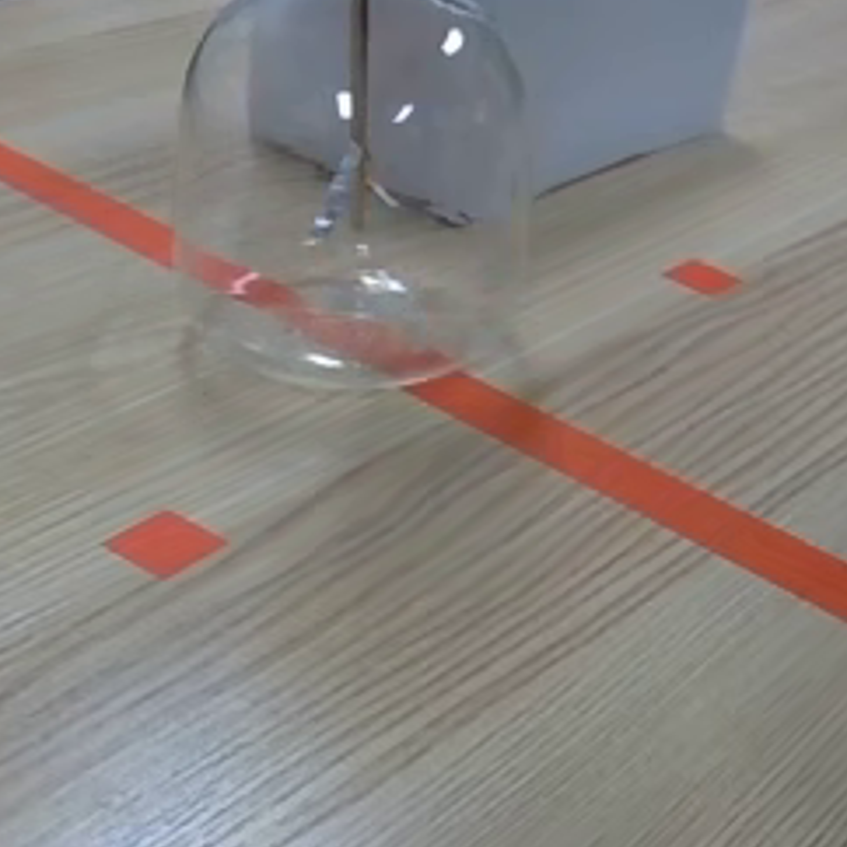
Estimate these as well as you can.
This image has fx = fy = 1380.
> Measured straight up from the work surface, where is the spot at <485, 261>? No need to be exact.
4 cm
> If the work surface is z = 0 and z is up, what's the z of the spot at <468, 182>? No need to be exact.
6 cm
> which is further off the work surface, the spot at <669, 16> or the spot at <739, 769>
the spot at <669, 16>
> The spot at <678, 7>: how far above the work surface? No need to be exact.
5 cm
